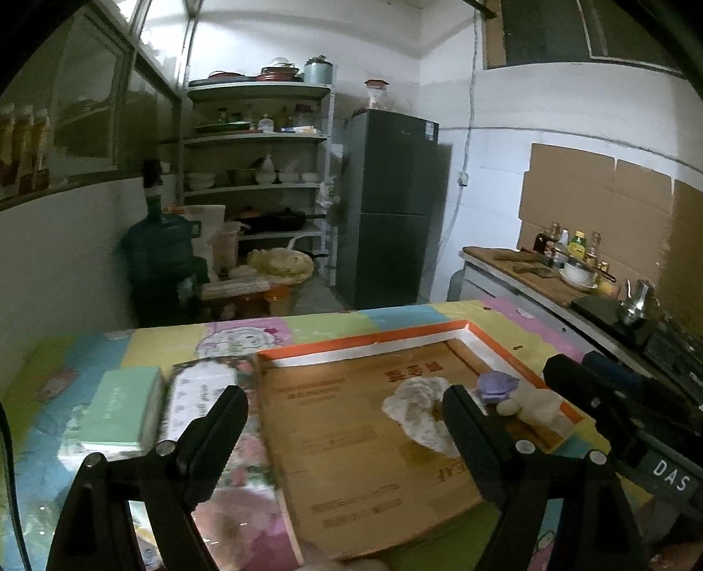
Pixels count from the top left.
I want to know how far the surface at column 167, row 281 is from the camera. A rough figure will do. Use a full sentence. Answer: The surface at column 167, row 281 lies at roughly 815 millimeters from the camera.
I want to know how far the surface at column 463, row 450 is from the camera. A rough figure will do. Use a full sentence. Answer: The surface at column 463, row 450 lies at roughly 82 millimeters from the camera.
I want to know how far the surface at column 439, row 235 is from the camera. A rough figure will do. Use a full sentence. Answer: The surface at column 439, row 235 lies at roughly 2207 millimeters from the camera.
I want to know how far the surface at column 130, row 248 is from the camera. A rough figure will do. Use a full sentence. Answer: The surface at column 130, row 248 lies at roughly 728 millimeters from the camera.
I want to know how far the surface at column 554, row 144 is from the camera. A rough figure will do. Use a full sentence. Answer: The surface at column 554, row 144 lies at roughly 1124 millimeters from the camera.
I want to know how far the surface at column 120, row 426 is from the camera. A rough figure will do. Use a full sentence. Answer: The surface at column 120, row 426 lies at roughly 134 millimeters from the camera.
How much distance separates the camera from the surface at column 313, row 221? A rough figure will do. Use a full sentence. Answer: Looking through the camera, the surface at column 313, row 221 is about 2042 millimeters away.
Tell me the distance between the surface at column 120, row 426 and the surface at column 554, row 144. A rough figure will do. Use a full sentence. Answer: A straight line from the surface at column 120, row 426 to the surface at column 554, row 144 would be 1843 millimeters long.
